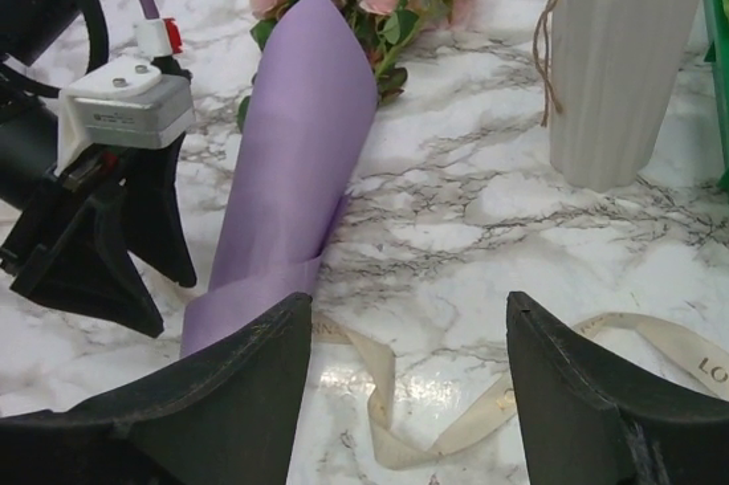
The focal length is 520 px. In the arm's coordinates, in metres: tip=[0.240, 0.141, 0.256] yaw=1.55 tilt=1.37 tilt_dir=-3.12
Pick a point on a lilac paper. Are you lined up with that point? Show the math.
Lilac paper: at (313, 101)
Where the gripper would land if lowered straight down: (487, 425)
Gap right in the picture ≈ -0.116 m
Gap up in the picture ≈ 0.239 m
Picture right, in the arm's axes = (cos(yaw), sin(yaw)) = (cos(1.55), sin(1.55)) = (0.021, 1.000)
Picture up, in the arm's axes = (-sin(yaw), cos(yaw)) = (-1.000, 0.021)
Move = gap right · picture right + gap up · picture up = -0.116 · (0.021, 1.000) + 0.239 · (-1.000, 0.021) = (-0.241, -0.111) m
Target = tip + move = (0.240, 0.141) + (-0.241, -0.111) = (-0.001, 0.030) m
Distance to move = √((-0.241)² + (-0.111)²) = 0.265 m
Lined up (within 0.02 m)? 0.265 ≥ 0.02, so no
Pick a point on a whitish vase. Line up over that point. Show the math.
Whitish vase: at (623, 17)
Where the gripper would land if lowered straight down: (487, 425)
Gap right in the picture ≈ 0.098 m
Gap up in the picture ≈ 0.172 m
Picture right, in the arm's axes = (cos(yaw), sin(yaw)) = (cos(1.55), sin(1.55)) = (0.021, 1.000)
Picture up, in the arm's axes = (-sin(yaw), cos(yaw)) = (-1.000, 0.021)
Move = gap right · picture right + gap up · picture up = 0.098 · (0.021, 1.000) + 0.172 · (-1.000, 0.021) = (-0.170, 0.102) m
Target = tip + move = (0.240, 0.141) + (-0.170, 0.102) = (0.070, 0.243) m
Distance to move = √((-0.170)² + 0.102²) = 0.198 m
Lined up before moving (within 0.02 m)? 0.198 ≥ 0.02, so no
